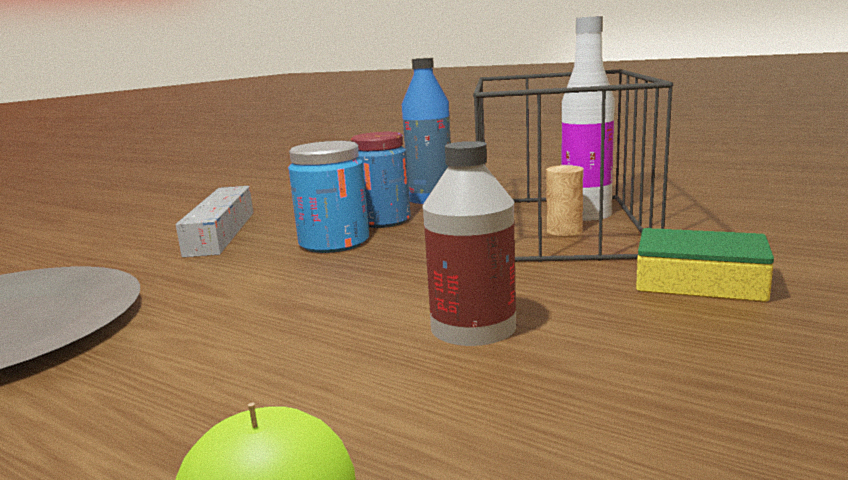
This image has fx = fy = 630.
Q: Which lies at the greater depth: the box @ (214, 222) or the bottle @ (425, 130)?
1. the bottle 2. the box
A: 1.
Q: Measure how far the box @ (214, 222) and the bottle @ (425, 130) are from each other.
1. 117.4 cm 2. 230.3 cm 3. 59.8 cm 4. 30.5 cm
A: 4.
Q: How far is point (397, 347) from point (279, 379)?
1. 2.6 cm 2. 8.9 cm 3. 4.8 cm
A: 2.
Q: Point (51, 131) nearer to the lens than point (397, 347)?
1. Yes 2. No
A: 2.
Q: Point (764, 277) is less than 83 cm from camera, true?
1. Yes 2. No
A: 1.
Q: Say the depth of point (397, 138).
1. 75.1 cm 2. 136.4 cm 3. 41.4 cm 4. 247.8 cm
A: 1.
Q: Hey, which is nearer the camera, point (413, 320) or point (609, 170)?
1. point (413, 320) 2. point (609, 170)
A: 1.
